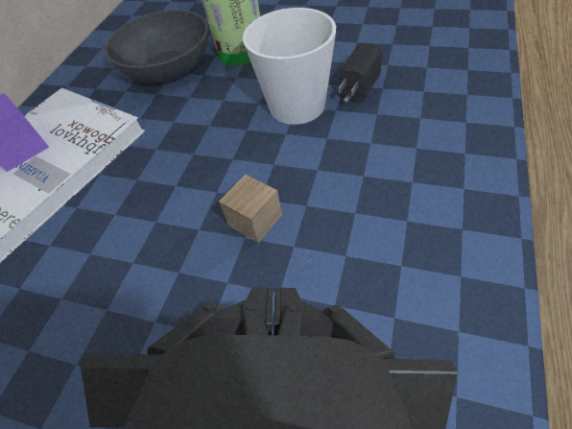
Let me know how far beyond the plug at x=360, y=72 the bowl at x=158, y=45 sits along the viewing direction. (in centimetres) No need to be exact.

By about 12 centimeters.

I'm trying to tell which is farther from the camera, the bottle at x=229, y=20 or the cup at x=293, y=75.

the bottle

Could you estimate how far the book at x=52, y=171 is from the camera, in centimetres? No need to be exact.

Maybe 38 centimeters.

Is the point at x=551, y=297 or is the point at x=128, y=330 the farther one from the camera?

Farther: the point at x=551, y=297

